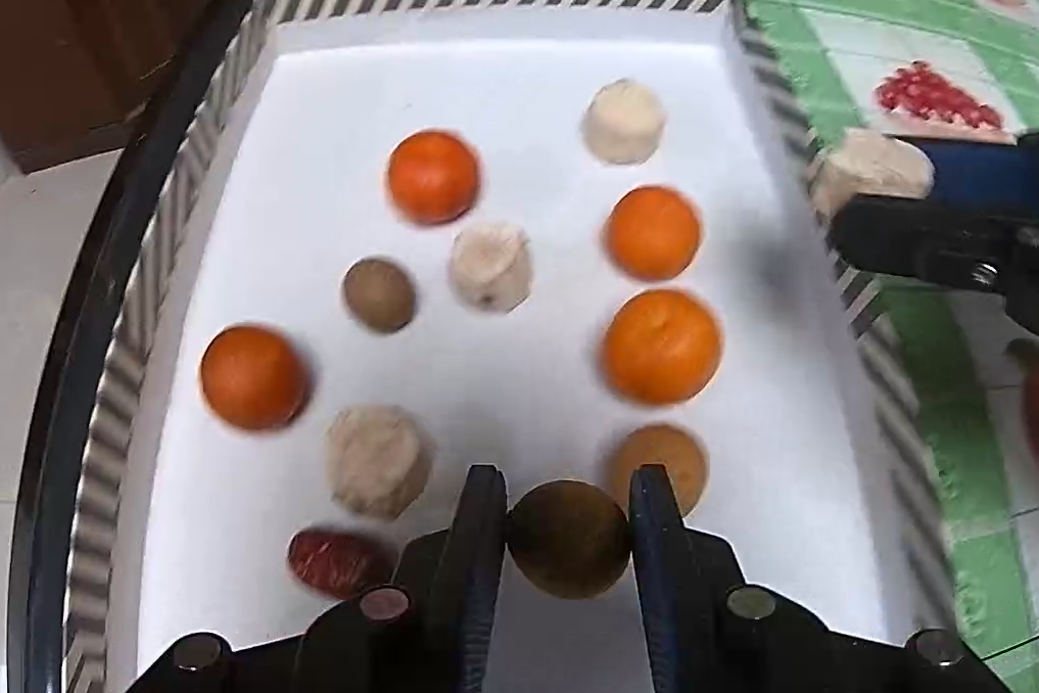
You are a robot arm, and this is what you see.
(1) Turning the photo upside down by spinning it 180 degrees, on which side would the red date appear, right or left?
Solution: right
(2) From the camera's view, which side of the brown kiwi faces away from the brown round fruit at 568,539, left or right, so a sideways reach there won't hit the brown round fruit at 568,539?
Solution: left
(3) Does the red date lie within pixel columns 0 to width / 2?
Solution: yes
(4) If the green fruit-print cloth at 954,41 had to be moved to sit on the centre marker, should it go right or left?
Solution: left
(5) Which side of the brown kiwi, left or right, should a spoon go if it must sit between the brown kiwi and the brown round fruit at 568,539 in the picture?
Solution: right
